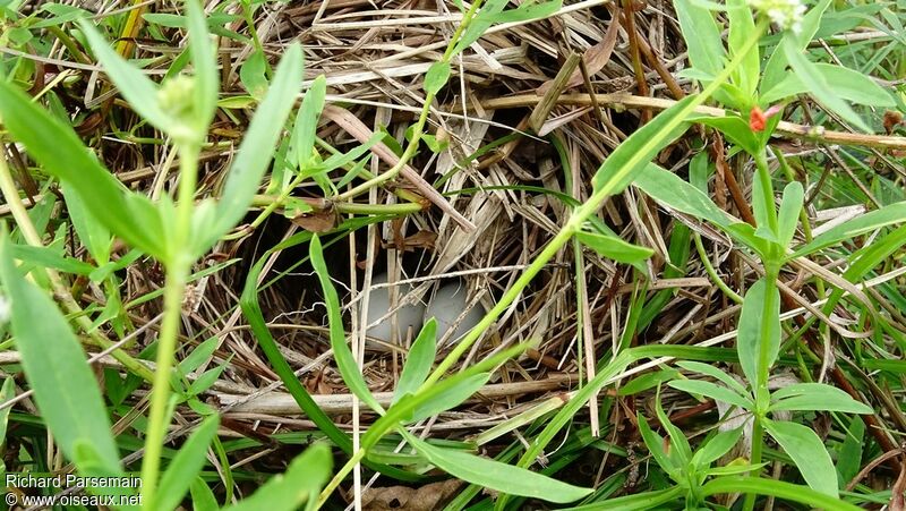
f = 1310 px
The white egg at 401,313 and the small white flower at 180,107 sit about 31.6 centimetres from each other.
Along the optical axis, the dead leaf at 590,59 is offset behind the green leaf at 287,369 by 7.4 centimetres.
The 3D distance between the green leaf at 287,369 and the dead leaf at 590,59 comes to 18.2 centimetres.
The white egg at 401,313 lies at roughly 59.6 centimetres from the camera.
